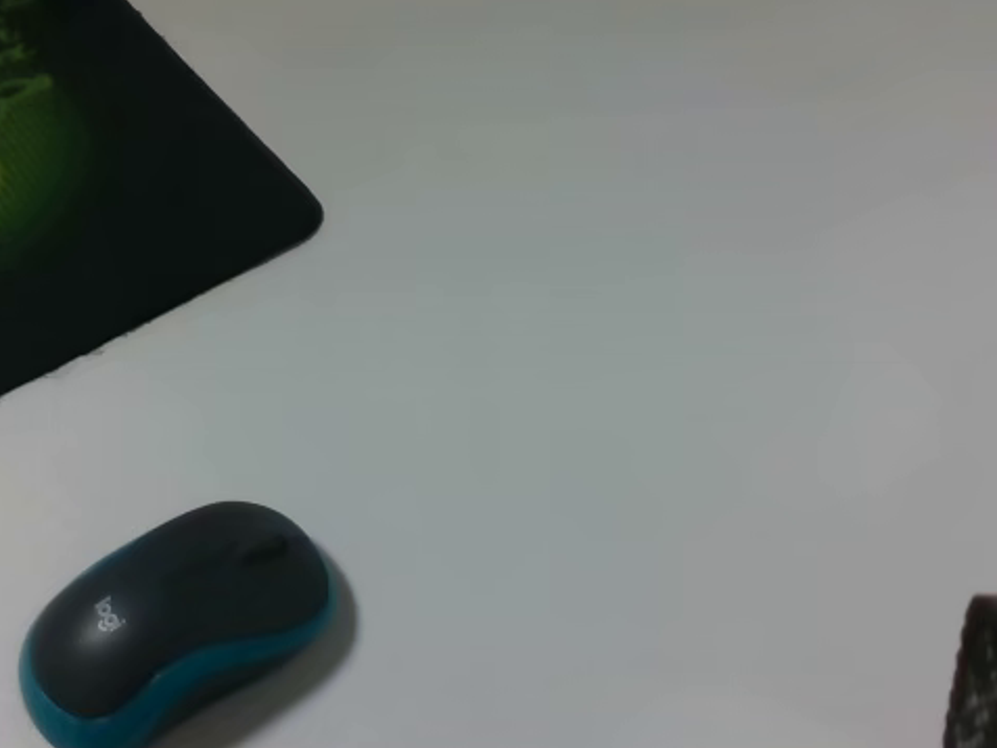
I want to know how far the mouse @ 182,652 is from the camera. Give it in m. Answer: ~0.368 m
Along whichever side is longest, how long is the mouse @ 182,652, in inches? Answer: ~3.8 in
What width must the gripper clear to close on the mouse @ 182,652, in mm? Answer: ~55 mm
